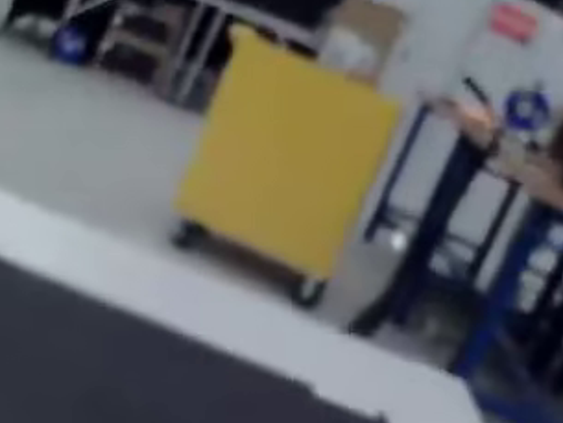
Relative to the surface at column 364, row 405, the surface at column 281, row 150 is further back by 317.3 cm.
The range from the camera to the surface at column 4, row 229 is 104.8 cm.
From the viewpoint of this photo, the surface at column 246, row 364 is 97.0 cm away.
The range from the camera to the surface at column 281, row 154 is 417.6 cm.
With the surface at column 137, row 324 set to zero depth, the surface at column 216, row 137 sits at 327.9 cm.
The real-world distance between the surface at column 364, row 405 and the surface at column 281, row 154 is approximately 320.7 cm.
